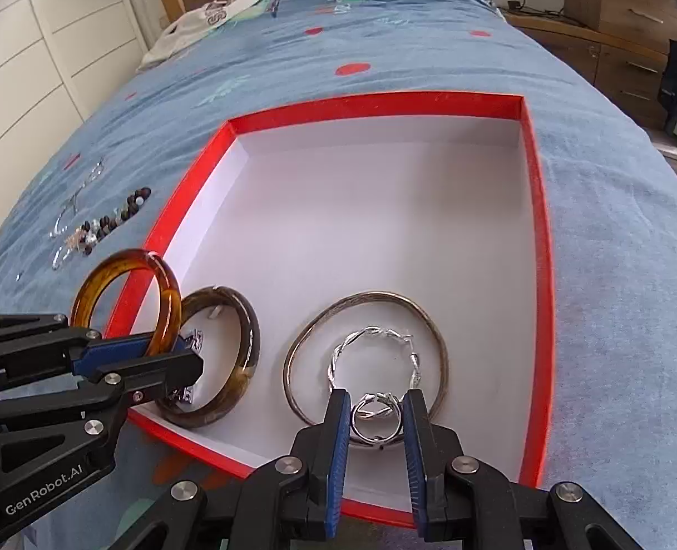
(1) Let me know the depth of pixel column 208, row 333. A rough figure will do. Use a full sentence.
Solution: Pixel column 208, row 333 lies at roughly 17 centimeters from the camera.
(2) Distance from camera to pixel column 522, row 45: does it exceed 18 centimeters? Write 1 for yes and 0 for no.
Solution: 1
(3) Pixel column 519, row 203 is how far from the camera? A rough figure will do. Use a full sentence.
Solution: Pixel column 519, row 203 lies at roughly 16 centimeters from the camera.
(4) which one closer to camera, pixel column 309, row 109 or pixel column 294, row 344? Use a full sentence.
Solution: Measured from the camera, the closer of pixel column 309, row 109 and pixel column 294, row 344 is pixel column 294, row 344.
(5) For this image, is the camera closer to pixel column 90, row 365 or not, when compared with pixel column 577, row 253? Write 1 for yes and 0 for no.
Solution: 1
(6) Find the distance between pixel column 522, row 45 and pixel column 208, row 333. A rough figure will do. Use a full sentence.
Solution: The distance separating pixel column 522, row 45 and pixel column 208, row 333 is roughly 61 centimeters.
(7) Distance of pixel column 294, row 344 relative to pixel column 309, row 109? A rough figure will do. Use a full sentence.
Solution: Between pixel column 309, row 109 and pixel column 294, row 344, the distance is 15 centimeters.
